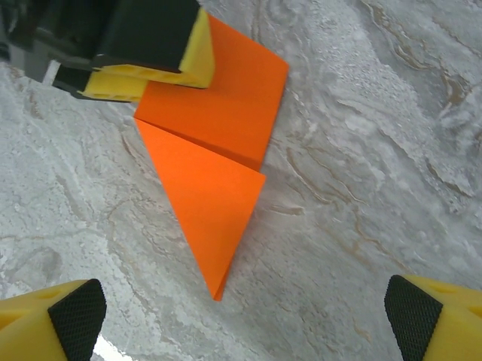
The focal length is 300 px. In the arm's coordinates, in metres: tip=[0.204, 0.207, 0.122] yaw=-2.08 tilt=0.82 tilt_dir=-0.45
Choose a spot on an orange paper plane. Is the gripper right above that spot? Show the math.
Orange paper plane: pixel (206, 135)
Going straight down, the gripper lands at: (254, 294)
Error right in the image ≈ -0.029 m
Error up in the image ≈ 0.104 m
Image right, in the arm's axes = (cos(yaw), sin(yaw)) = (cos(-2.08), sin(-2.08)) = (-0.487, -0.873)
Image up, in the arm's axes = (-sin(yaw), cos(yaw)) = (0.873, -0.487)
Move = error right · image right + error up · image up = -0.029 · (-0.487, -0.873) + 0.104 · (0.873, -0.487) = (0.105, -0.025) m
Goal = tip + move = (0.204, 0.207) + (0.105, -0.025) = (0.309, 0.182) m
Length of the move = √(0.105² + (-0.025)²) = 0.108 m
Lined up (within 0.02 m)? 0.108 ≥ 0.02, so no
